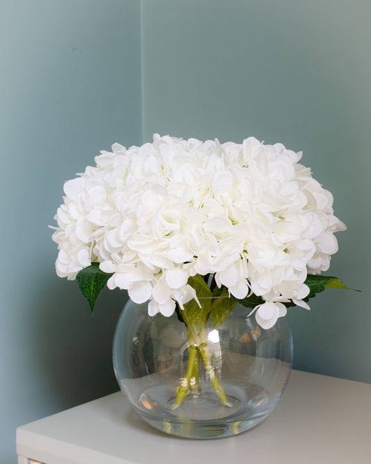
1. How long is the round glass vase at pixel x=201, y=371 in actual size?
Around 19.0 cm, longest side.
2. How far off is the green leaf at pixel x=193, y=308 from whoever took this picture?
It's about 90.7 cm away.
3. What would you say the width of the white hydrangea bouquet is?
I'd estimate 29.0 cm.
4. What distance is there between the green leaf at pixel x=193, y=308 and the white hydrangea bouquet at pixel x=199, y=230?
Looks like 10.0 cm.
